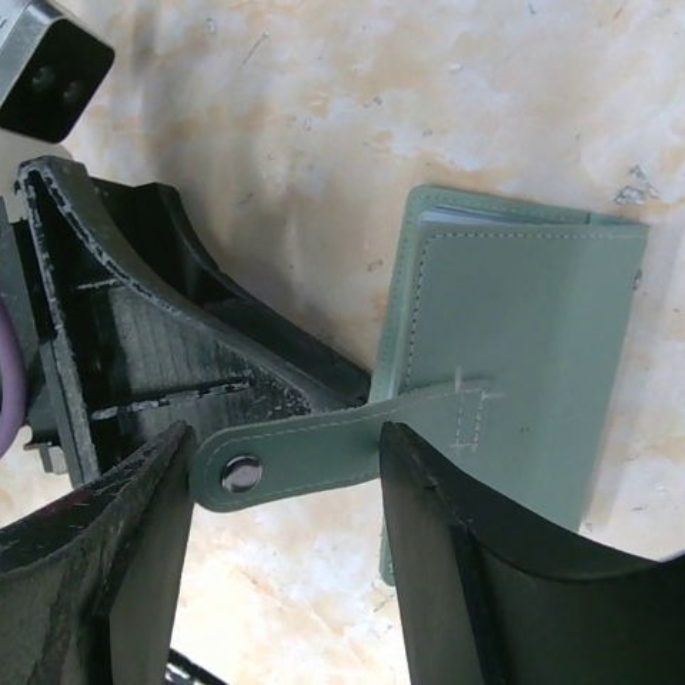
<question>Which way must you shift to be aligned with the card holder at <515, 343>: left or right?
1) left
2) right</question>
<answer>2</answer>
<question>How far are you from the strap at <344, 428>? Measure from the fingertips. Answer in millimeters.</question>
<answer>14 millimeters</answer>
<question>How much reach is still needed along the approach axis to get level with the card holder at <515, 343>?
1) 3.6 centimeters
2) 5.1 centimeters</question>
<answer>1</answer>
